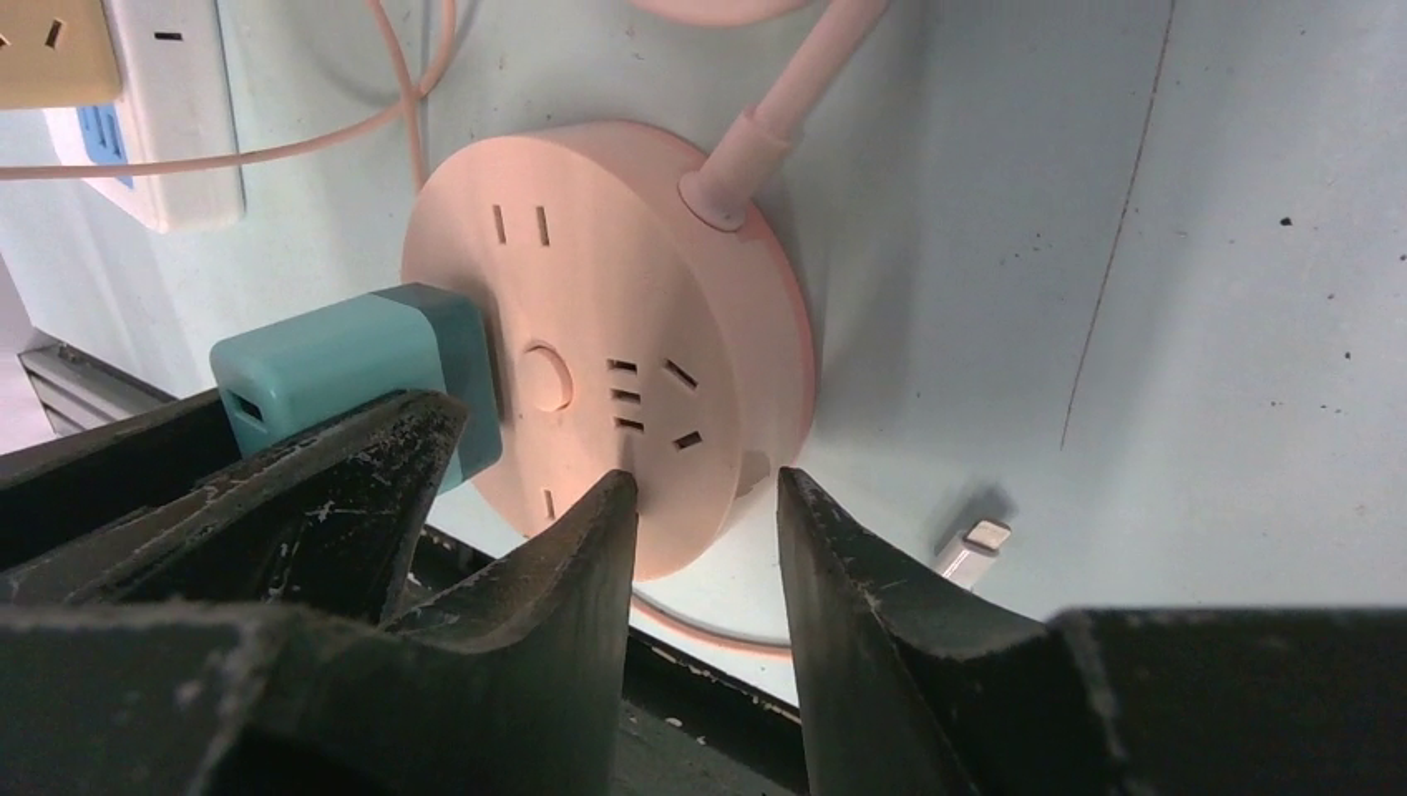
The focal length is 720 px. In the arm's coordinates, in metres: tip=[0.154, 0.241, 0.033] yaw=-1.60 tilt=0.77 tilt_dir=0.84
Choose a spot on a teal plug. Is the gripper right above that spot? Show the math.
Teal plug: pixel (397, 339)
Going straight down, the gripper lands at: (707, 482)
Offset right in the picture ≈ -0.047 m
Offset up in the picture ≈ 0.032 m
Picture right, in the arm's axes = (cos(yaw), sin(yaw)) = (cos(-1.60), sin(-1.60)) = (-0.029, -1.000)
Picture up, in the arm's axes = (-sin(yaw), cos(yaw)) = (1.000, -0.029)
Move = offset right × picture right + offset up × picture up = -0.047 × (-0.029, -1.000) + 0.032 × (1.000, -0.029) = (0.033, 0.046) m
Target = tip + move = (0.154, 0.241) + (0.033, 0.046) = (0.187, 0.287) m
Length of the move = √(0.033² + 0.046²) = 0.057 m
Lined up (within 0.02 m)? 0.057 ≥ 0.02, so no
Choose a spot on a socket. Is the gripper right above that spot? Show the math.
Socket: pixel (642, 307)
Going straight down, the gripper lands at: (707, 482)
Offset right in the picture ≈ -0.007 m
Offset up in the picture ≈ 0.039 m
Picture right, in the arm's axes = (cos(yaw), sin(yaw)) = (cos(-1.60), sin(-1.60)) = (-0.029, -1.000)
Picture up, in the arm's axes = (-sin(yaw), cos(yaw)) = (1.000, -0.029)
Move = offset right × picture right + offset up × picture up = -0.007 × (-0.029, -1.000) + 0.039 × (1.000, -0.029) = (0.039, 0.006) m
Target = tip + move = (0.154, 0.241) + (0.039, 0.006) = (0.193, 0.247) m
Length of the move = √(0.039² + 0.006²) = 0.039 m
Lined up (within 0.02 m)? 0.039 ≥ 0.02, so no
